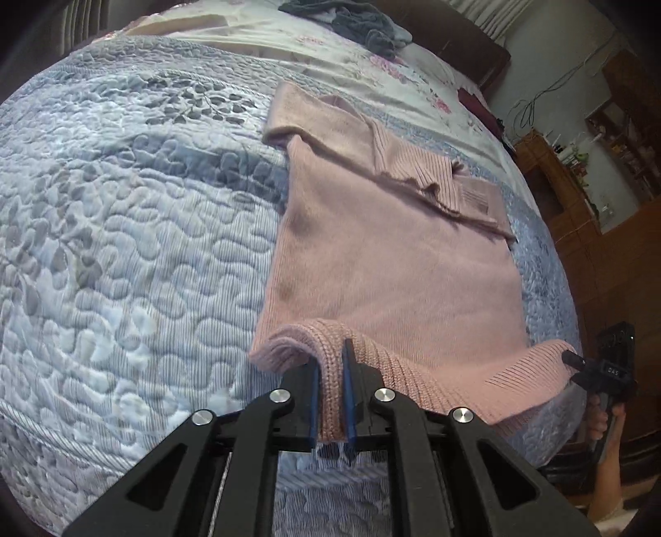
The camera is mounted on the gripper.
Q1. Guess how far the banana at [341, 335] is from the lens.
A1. I can't spot any banana.

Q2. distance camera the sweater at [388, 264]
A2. 10.4 inches

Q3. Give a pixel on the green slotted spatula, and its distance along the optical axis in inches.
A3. This image doesn't seem to have a green slotted spatula in it.

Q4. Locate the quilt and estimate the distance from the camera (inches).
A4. [123, 231], 5.8 inches

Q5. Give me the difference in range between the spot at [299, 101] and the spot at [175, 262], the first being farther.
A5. 6.0 inches

